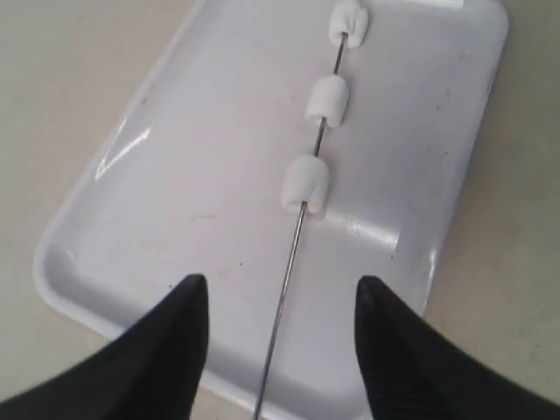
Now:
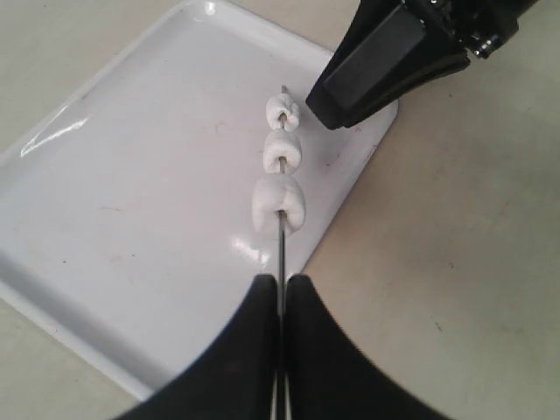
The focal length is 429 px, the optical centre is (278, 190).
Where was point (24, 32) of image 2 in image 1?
[65, 48]
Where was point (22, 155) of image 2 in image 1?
[97, 178]
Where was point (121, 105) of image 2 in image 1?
[183, 100]
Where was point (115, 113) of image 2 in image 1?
[179, 110]
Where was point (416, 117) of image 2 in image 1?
[534, 23]
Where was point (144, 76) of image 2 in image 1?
[199, 61]
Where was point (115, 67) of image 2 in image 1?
[166, 60]
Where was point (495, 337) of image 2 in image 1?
out of view
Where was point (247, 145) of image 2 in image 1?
[333, 110]
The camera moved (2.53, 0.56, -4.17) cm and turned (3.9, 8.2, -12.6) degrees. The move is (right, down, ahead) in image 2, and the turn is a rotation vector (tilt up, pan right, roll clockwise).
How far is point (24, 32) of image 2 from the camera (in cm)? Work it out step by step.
Match in image 1: (65, 48)
Lens distortion: small
Without the rotation = (65, 48) rotated by (-3.9, -8.2, 12.6) degrees = (26, 18)
Parallax in y = 18 - 32 = -14 px
Pixels from centre = 18 - 190 = -172 px
Depth = (focal length * move down - pixels from centre * move ahead) / parallax = (429 * 0.56 - (-172) * (-4.17)) / (-14) = (240.24 - 717.24) / (-14) = -477 / (-14) = 34.1 cm
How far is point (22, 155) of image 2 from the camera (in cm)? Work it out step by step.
Match in image 1: (97, 178)
Lens distortion: small
Without the rotation = (97, 178) rotated by (-3.9, -8.2, 12.6) degrees = (25, 158)
Parallax in x = 25 - 22 = 3 px, too small to triangulate
Depth: about 27.4 cm
